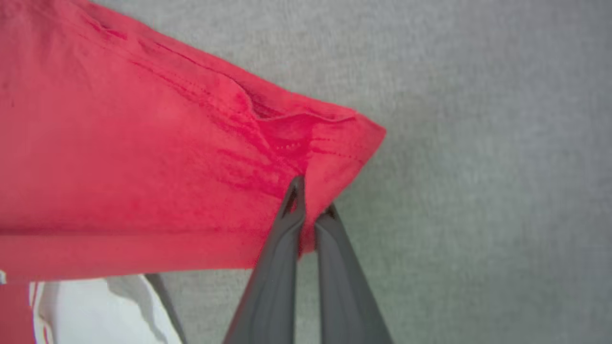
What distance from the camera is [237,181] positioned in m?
0.123

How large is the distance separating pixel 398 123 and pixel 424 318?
0.094 m

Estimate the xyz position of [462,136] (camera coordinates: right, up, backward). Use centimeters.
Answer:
(7.5, 1.6, -10.9)

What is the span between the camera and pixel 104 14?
13.3cm

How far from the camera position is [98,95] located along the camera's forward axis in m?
0.135

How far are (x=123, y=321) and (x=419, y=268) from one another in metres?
0.164

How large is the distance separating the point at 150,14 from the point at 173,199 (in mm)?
111

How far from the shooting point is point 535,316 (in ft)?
0.333

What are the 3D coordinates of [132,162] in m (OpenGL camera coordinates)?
(-0.099, 0.005, -0.131)

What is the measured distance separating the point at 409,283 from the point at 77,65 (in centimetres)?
22.6

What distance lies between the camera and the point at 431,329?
0.350 feet

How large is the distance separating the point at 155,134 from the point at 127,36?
0.198 ft

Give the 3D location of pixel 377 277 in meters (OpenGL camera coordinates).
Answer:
(0.035, -0.052, -0.111)

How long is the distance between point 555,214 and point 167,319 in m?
0.203

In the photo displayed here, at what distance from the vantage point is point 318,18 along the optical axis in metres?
0.121

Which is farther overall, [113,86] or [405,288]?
[113,86]

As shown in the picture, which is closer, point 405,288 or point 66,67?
point 405,288

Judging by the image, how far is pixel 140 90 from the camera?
130mm

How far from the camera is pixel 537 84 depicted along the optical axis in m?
0.107

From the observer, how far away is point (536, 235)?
4.08 inches
